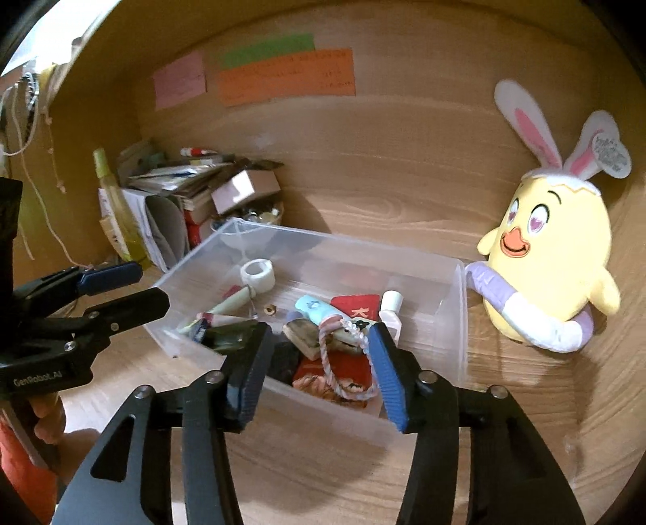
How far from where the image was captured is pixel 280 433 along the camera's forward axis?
16.5cm

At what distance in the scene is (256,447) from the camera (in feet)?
0.51

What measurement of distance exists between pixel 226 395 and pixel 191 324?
0.18 m

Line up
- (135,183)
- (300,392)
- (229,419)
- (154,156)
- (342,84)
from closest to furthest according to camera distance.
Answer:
(229,419), (300,392), (342,84), (135,183), (154,156)

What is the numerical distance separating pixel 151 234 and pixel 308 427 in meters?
0.30

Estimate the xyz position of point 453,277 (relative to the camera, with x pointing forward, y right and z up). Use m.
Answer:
(0.211, 0.127, -0.009)

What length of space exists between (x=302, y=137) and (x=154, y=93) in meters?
0.34

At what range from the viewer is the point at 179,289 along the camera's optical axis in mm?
219

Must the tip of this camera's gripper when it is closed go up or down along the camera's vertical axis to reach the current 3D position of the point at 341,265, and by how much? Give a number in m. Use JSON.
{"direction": "up", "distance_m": 0.039}

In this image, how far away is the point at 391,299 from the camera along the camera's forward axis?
241 mm

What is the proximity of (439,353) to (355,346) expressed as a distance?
0.268ft

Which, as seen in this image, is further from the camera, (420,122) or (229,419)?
(420,122)

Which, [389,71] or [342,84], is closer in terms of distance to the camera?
[389,71]

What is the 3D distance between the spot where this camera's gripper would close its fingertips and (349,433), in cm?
9.6

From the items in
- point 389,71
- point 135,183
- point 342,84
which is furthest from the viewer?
point 135,183

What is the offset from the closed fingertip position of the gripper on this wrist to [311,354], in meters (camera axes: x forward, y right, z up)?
(0.055, -0.007, -0.030)

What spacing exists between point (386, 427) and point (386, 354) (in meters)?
0.05

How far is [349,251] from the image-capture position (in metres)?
0.24

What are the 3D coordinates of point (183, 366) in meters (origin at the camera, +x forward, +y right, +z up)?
(0.213, -0.138, -0.101)

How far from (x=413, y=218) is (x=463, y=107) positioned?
0.16 m

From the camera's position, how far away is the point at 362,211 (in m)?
0.34

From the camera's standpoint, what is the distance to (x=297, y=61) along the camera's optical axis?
0.23 m

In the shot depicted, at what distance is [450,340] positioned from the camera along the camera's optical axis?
169 mm

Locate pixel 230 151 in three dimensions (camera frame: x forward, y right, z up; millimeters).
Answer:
(355, -142, 188)

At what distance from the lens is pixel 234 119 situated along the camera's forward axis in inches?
12.48

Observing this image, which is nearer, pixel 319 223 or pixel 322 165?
pixel 322 165

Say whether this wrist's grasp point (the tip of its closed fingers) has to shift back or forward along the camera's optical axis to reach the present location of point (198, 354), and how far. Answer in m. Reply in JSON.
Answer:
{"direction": "forward", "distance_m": 0.019}
